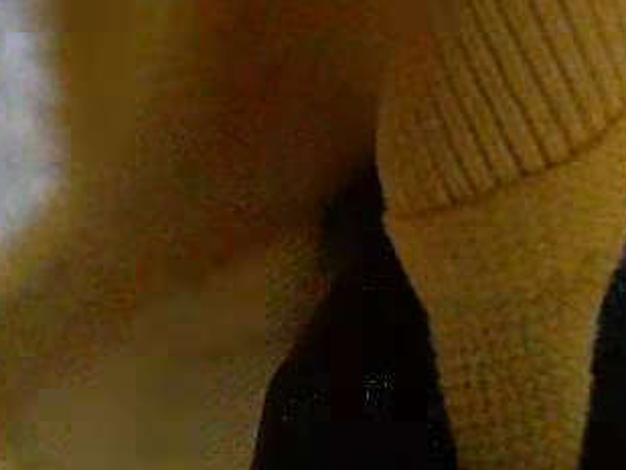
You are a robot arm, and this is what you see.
Which sits closer to the camera, pixel (497, 173) or pixel (276, 276), in this frame? Answer in a sentence. Answer: The nearer one is pixel (497, 173).
Quick one: depth of pixel (566, 359)? Tell me briefly. Answer: About 5.7 cm from the camera.
please estimate depth for pixel (233, 203)
Answer in a sentence. Answer: The depth is 8.9 cm.
What is the depth value of pixel (517, 355)? Tell me briefly. Answer: Close to 5.6 cm.
Give me the range from the camera to pixel (515, 112). Answer in a sentence. Answer: Its depth is about 5.3 cm.
How far does pixel (556, 150) lie from the point of view of this shot? Answer in a sentence. Answer: The camera is 5.3 cm from pixel (556, 150).
how far pixel (566, 359) from pixel (556, 150)
Answer in a sentence. Answer: I get 1.5 cm.
dist pixel (233, 203) to pixel (497, 173)? Tell me briefly. Answer: Looks like 4.1 cm.
